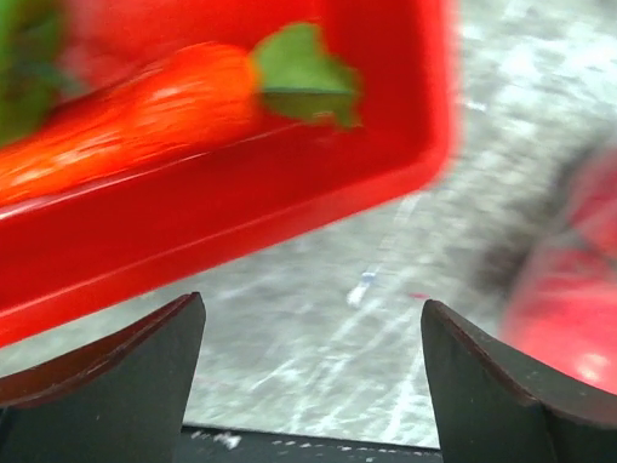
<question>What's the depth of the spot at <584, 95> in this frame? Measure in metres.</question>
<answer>0.311</answer>
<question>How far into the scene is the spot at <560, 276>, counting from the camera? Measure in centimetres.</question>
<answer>27.3</answer>
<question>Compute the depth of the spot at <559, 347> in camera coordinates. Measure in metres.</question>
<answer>0.249</answer>
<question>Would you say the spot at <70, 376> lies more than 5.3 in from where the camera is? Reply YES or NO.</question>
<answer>NO.</answer>
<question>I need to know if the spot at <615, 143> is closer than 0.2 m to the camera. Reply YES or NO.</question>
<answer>NO.</answer>
